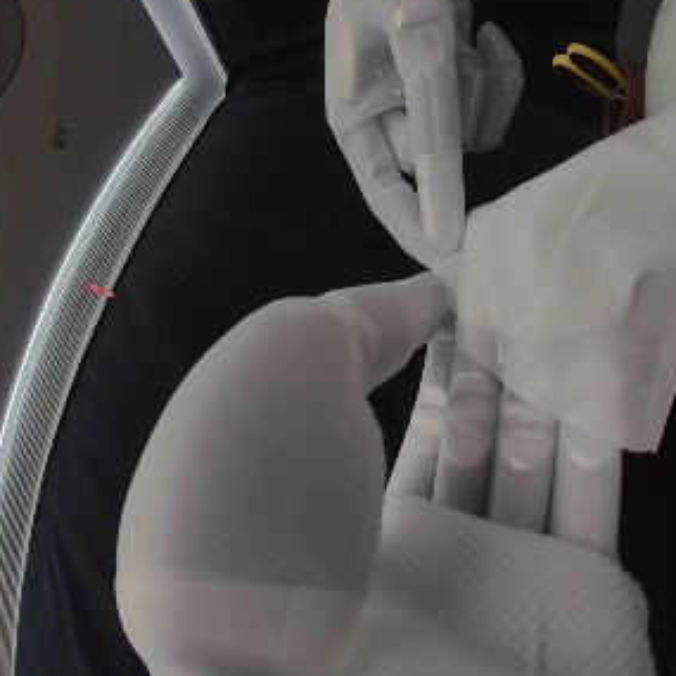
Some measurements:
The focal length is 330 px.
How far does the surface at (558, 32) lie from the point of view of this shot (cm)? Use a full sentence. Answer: The surface at (558, 32) lies at roughly 62.2cm from the camera.
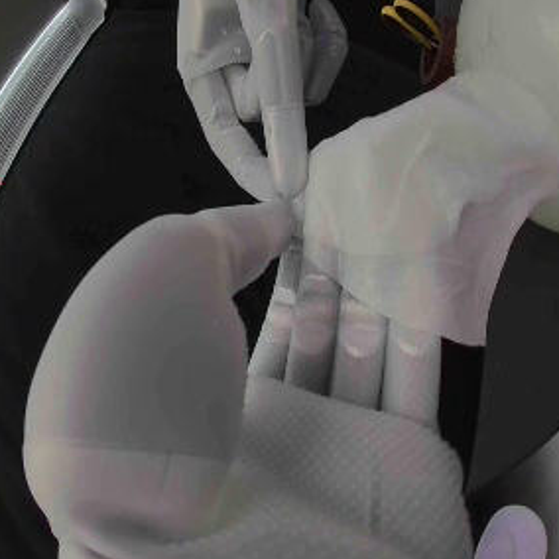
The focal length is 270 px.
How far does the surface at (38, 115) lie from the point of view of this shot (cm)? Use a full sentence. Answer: The surface at (38, 115) lies at roughly 81.6cm from the camera.
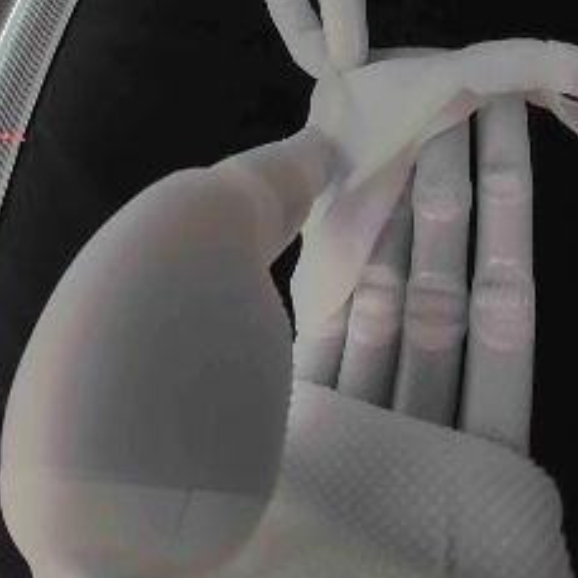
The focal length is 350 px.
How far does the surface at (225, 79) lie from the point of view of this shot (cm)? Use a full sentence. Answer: The surface at (225, 79) lies at roughly 72.9cm from the camera.
